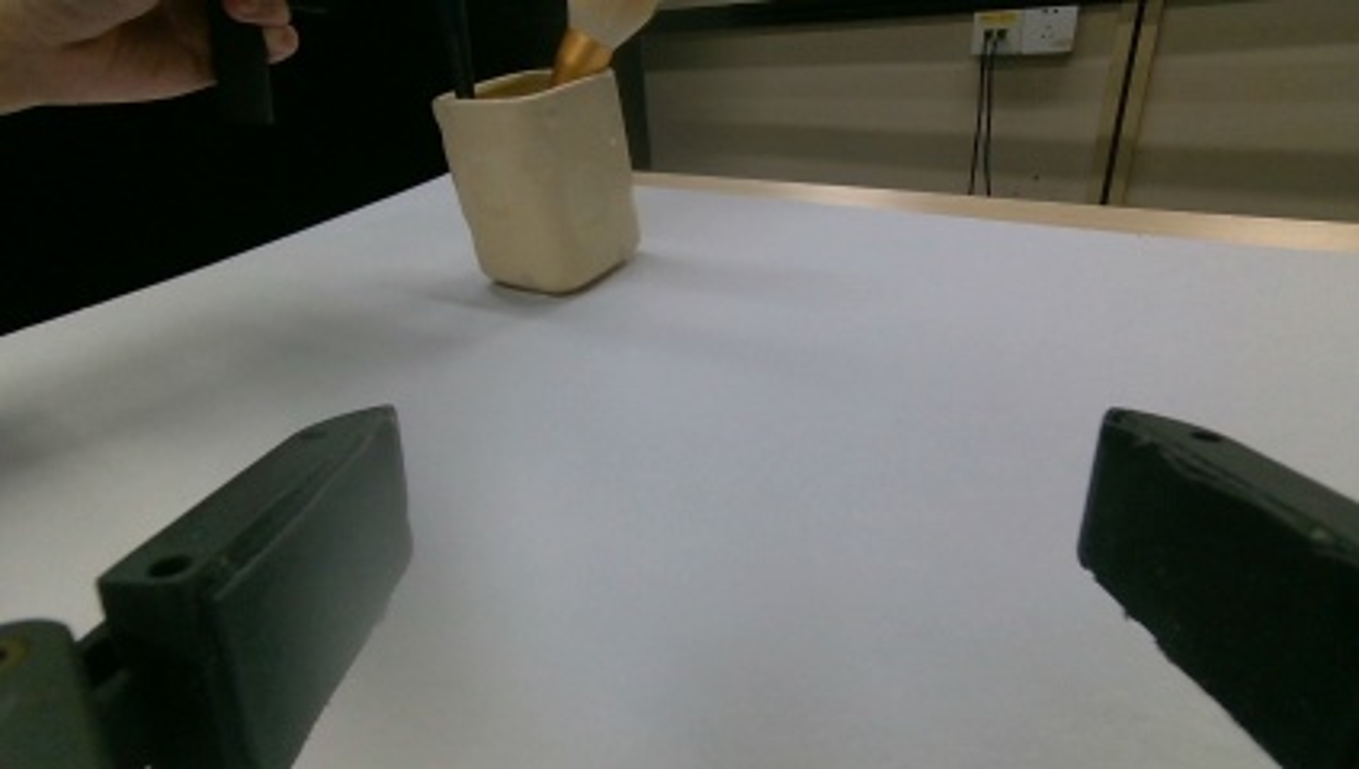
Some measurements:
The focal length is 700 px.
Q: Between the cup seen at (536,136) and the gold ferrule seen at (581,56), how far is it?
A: Measured point to point, the gold ferrule seen at (581,56) and the cup seen at (536,136) are 5.8 centimetres apart.
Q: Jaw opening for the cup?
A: Side to side, the width of the cup is about 9.9 centimetres.
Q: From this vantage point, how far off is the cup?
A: Looking through the camera, the cup is about 34.5 centimetres away.
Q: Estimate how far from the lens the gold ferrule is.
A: From the look of it, the gold ferrule is 36.8 centimetres from the camera.
